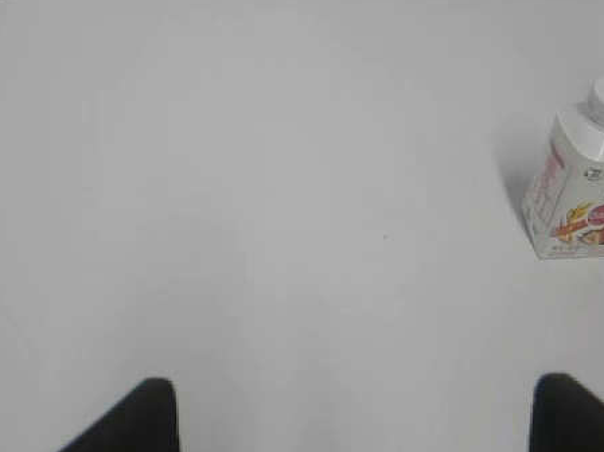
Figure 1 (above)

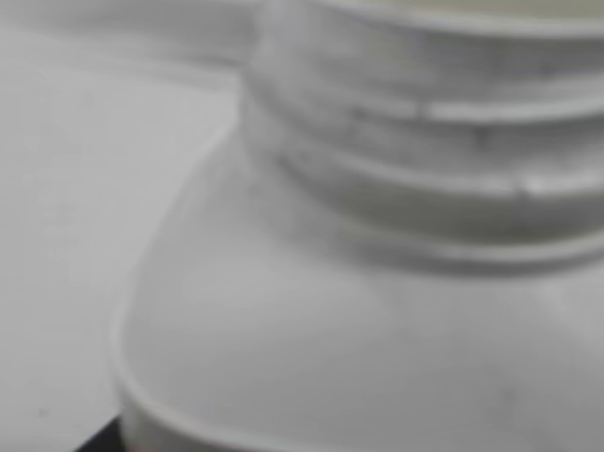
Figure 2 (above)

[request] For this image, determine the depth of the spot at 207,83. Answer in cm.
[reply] 31.9
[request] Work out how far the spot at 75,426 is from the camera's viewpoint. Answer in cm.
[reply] 15.6
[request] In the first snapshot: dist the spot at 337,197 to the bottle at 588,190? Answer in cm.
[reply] 17.5
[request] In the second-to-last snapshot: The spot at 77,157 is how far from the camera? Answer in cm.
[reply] 52.1
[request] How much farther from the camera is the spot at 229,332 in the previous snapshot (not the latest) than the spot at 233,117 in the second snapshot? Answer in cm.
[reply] 12.0
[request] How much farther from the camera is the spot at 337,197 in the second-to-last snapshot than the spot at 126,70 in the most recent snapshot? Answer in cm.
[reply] 16.8
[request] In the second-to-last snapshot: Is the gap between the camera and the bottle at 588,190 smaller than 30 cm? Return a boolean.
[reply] false
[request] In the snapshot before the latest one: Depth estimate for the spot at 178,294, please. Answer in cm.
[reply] 43.1
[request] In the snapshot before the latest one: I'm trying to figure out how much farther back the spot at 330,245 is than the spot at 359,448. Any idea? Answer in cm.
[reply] 9.9
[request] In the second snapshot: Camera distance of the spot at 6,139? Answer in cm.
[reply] 25.9
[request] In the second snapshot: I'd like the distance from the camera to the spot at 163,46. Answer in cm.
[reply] 34.9
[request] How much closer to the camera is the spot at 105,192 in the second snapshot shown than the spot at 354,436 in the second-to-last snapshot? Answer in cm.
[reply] 12.8
